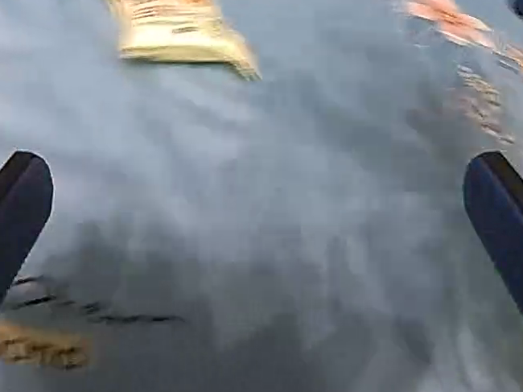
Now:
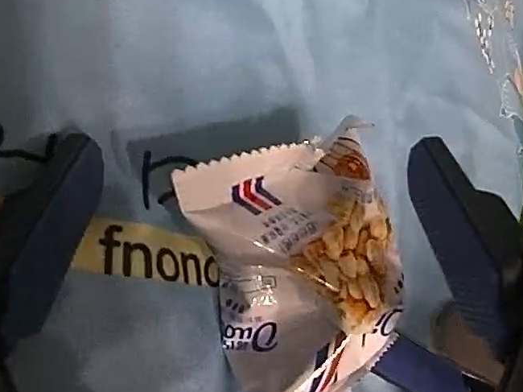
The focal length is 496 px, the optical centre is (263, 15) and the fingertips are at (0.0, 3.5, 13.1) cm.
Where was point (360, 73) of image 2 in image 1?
[252, 200]
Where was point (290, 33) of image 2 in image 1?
[154, 185]
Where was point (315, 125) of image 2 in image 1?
[208, 251]
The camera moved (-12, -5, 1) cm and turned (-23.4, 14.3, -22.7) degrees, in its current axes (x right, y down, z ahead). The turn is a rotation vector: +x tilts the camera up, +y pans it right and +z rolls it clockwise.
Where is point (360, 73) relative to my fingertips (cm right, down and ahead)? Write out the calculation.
In image 1: (252, 200)
Lens distortion: small
With the camera's turn undone = (252, 200) rotated by (23.4, -14.3, 22.7) degrees = (99, -46)
Shift in x = 99 - 360 = -261 px
Pixels from centre = 99 - 263 = -164 px
Depth = (focal length · move right - pixels from centre · move ahead) / shift = (496 · (-12) - (-164) · 1) / (-261) = (-5952 - (-164)) / (-261) = -5788 / (-261) = 22.2 cm
Right of the camera = (x - centre x) · depth / focal length = (360 - 263) · 22.2 / 496 = 4.3 cm
Down from the camera = (y - centre y) · depth / focal length = (73 - 15) · 22.2 / 496 = 2.6 cm
Offset = (right, down, depth) - fingertips = (4.3, 2.6, 22.2) - (0.0, 3.5, 13.1) = (4.3, -0.9, 9.1) cm
Between the fingers? no
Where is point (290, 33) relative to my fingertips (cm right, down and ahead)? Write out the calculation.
In image 1: (154, 185)
Lens distortion: large, but it mostly cancels out here
With the camera's turn undone = (154, 185) rotated by (23.4, -14.3, 22.7) degrees = (0, -98)
Shift in x = 0 - 290 = -290 px
Pixels from centre = 0 - 263 = -263 px
Depth = (focal length · move right - pixels from centre · move ahead) / shift = (496 · (-12) - (-263) · 1) / (-290) = (-5952 - (-263)) / (-290) = -5689 / (-290) = 19.6 cm
Right of the camera = (x - centre x) · depth / focal length = (290 - 263) · 19.6 / 496 = 1.1 cm
Down from the camera = (y - centre y) · depth / focal length = (33 - 15) · 19.6 / 496 = 0.7 cm
Offset = (right, down, depth) - fingertips = (1.1, 0.7, 19.6) - (0.0, 3.5, 13.1) = (1.1, -2.8, 6.5) cm
Between the fingers? no
